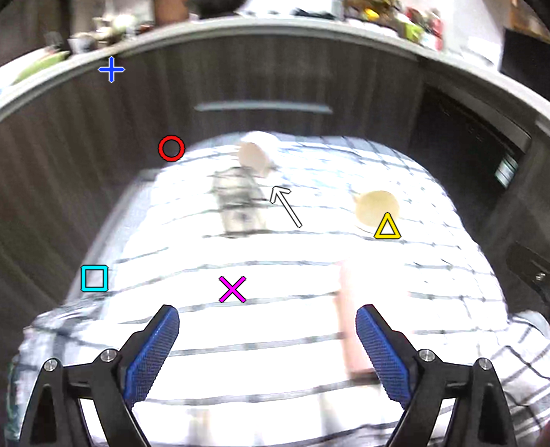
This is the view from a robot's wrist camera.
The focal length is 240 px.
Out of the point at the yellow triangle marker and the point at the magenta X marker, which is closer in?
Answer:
the point at the magenta X marker
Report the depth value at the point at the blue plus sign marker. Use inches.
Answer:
28 inches
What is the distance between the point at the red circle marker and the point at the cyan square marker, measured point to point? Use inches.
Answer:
29 inches
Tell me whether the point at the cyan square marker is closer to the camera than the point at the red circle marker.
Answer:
yes
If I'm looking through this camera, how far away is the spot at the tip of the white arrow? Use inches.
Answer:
15 inches
